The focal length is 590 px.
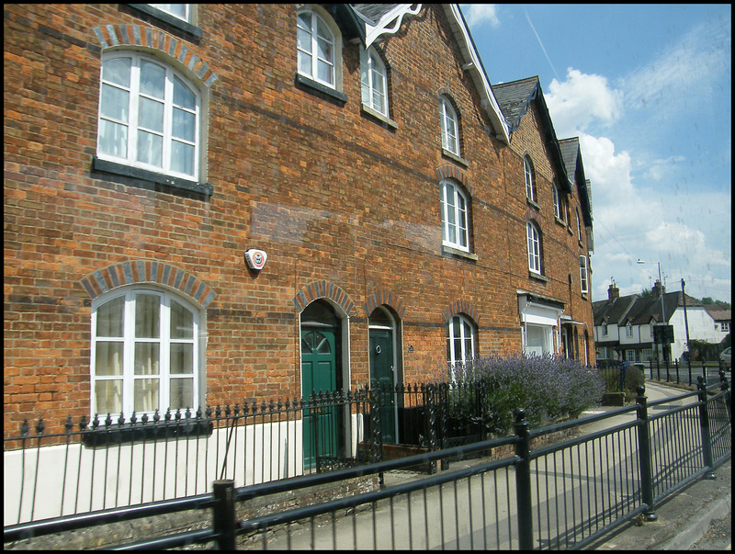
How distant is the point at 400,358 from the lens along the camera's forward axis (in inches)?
449

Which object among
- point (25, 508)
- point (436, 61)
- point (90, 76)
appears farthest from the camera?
point (436, 61)

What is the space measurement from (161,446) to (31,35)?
16.0 ft

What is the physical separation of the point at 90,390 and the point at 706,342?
73128 millimetres

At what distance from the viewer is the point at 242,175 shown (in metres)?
8.59

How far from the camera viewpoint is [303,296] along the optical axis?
927 cm

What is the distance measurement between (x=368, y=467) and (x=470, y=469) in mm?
955

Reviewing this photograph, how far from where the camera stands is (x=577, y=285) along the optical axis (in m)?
23.9

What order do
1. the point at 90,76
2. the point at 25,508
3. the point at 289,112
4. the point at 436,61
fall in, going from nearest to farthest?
1. the point at 25,508
2. the point at 90,76
3. the point at 289,112
4. the point at 436,61

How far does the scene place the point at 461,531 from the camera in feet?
15.0

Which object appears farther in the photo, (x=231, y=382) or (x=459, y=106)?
(x=459, y=106)

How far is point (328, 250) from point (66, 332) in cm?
444

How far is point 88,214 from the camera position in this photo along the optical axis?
22.5 ft

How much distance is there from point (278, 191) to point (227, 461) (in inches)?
157

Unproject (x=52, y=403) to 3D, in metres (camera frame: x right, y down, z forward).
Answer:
(-3.32, 1.34, 6.28)

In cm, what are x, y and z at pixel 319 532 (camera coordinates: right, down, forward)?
(-48, 252, 586)

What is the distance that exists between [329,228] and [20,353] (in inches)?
201

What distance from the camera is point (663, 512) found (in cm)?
651

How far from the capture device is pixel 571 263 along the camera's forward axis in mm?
22984

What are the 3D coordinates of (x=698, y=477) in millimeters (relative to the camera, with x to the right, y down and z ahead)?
(4331, 2619, 7777)

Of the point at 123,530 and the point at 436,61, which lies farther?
the point at 436,61

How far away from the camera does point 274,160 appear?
358 inches

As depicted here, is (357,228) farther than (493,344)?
No
